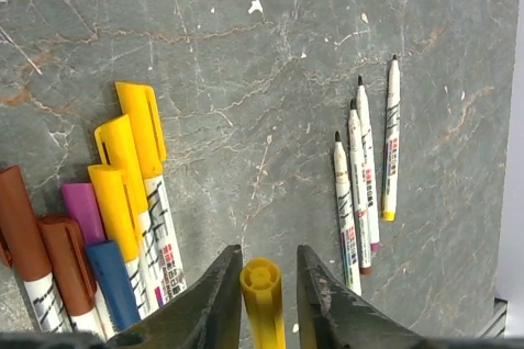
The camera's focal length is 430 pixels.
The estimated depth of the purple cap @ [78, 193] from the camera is 164 mm.
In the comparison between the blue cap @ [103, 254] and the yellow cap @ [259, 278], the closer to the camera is the yellow cap.
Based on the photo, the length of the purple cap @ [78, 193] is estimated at 25 mm.
